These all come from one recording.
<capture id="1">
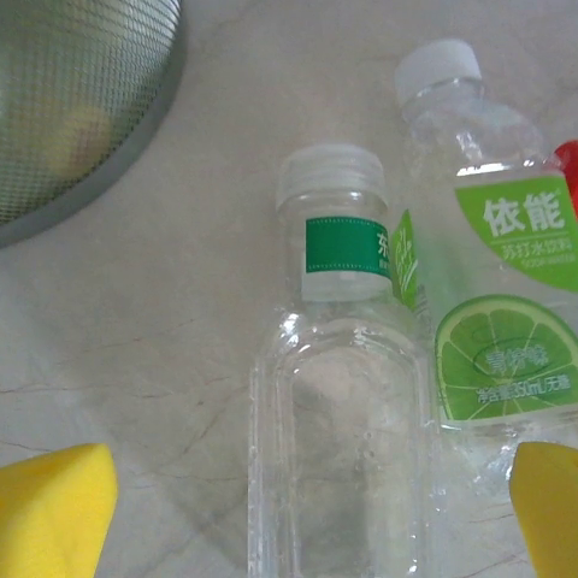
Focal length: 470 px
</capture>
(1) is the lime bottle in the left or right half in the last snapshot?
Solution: Right
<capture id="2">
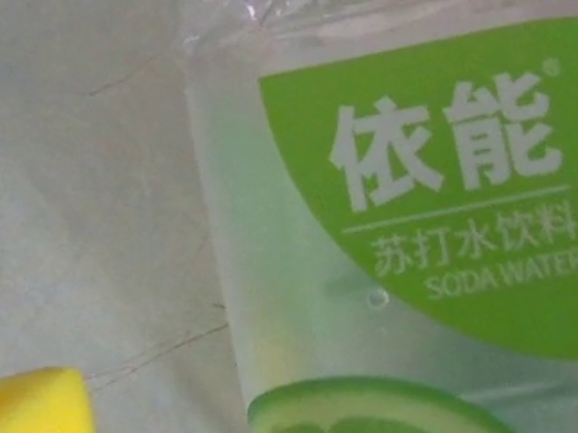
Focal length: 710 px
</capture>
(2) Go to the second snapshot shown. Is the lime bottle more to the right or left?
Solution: Right
